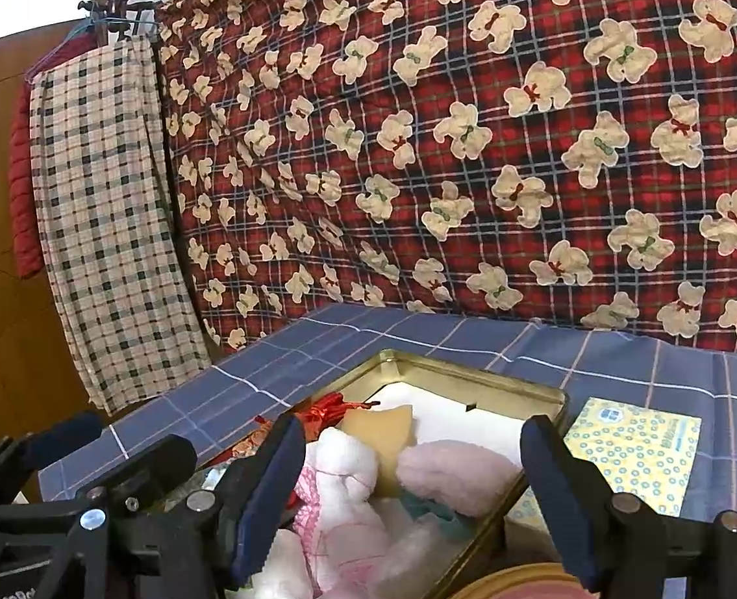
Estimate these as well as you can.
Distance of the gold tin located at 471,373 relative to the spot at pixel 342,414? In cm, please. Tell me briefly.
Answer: Around 11.7 centimetres, point to point.
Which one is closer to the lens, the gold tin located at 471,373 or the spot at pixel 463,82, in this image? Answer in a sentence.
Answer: The gold tin located at 471,373 is nearer the lens.
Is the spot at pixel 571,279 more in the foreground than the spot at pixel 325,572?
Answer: no
